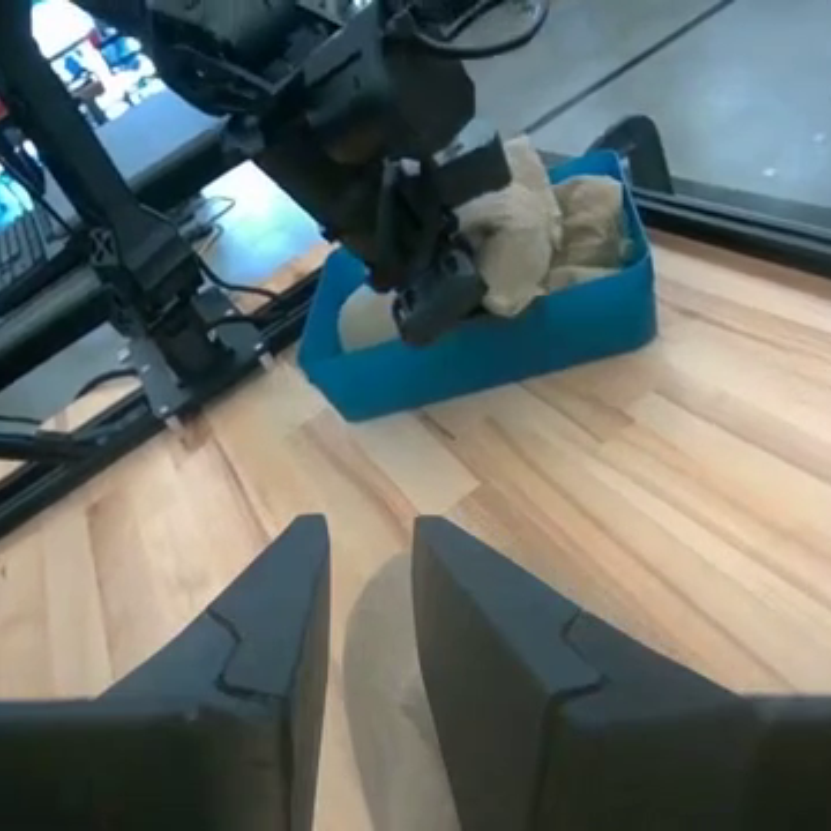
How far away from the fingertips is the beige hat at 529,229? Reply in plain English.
My estimate: 15.8 inches.
